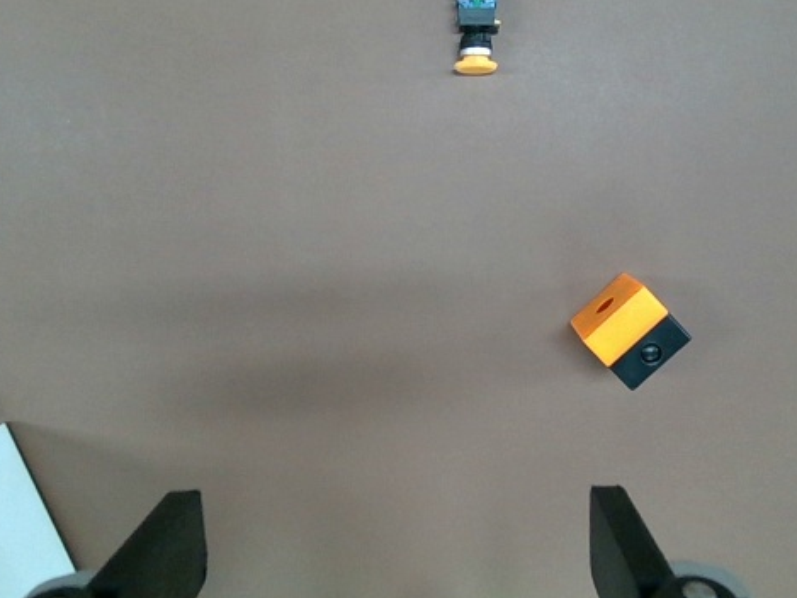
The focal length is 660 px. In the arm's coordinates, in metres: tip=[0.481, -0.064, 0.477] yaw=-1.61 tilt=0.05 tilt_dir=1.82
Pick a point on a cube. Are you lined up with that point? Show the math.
Cube: pixel (631, 333)
Where the gripper would land: (449, 257)
Error right in the picture: about 0.159 m
Error up in the picture: about -0.059 m
Picture right, in the arm's axes = (cos(yaw), sin(yaw)) = (cos(-1.61), sin(-1.61)) = (-0.039, -0.999)
Picture up, in the arm's axes = (-sin(yaw), cos(yaw)) = (0.999, -0.039)
Move = error right * picture right + error up * picture up = 0.159 * (-0.039, -0.999) + (-0.059) * (0.999, -0.039) = (-0.065, -0.157) m
New position = tip + move = (0.481, -0.064) + (-0.065, -0.157) = (0.416, -0.221) m
Length of the move = sqrt((-0.065)^2 + (-0.157)^2) = 0.170 m
Lined up (within 0.02 m)? 0.170 >= 0.02, so no
